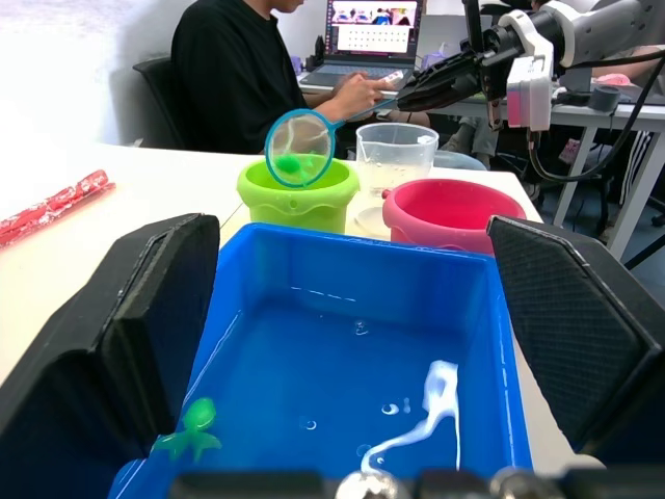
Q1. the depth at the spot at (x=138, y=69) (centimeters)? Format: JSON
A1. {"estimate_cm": 88.3}

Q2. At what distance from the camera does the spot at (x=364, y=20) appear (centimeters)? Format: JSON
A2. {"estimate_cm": 138.0}

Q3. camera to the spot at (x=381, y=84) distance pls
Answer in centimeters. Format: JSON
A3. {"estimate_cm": 101.2}

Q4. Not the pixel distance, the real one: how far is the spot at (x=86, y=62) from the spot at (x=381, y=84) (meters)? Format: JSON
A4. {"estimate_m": 0.673}

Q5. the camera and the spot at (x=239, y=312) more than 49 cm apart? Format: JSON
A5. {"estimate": false}

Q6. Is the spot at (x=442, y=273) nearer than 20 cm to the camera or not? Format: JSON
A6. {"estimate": false}

